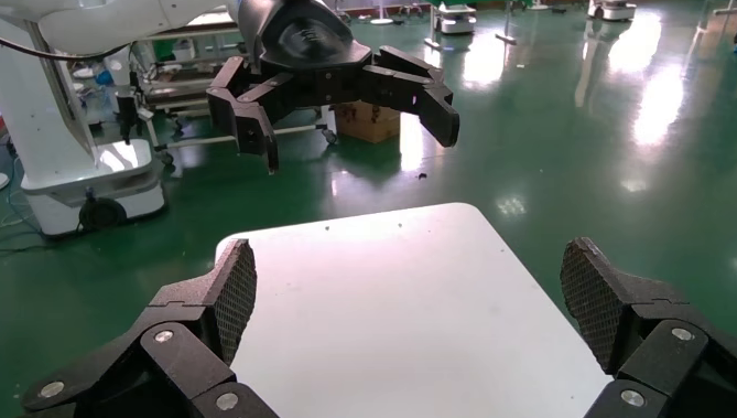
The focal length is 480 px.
Question: How much distance lies between the surface at (x=134, y=210) and the bare table at (x=401, y=311), point to point?
Answer: Around 1.88m

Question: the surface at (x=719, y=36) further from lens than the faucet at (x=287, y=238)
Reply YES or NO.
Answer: I don't see a faucet.

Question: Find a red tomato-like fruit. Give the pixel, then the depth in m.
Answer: I don't see a red tomato-like fruit.

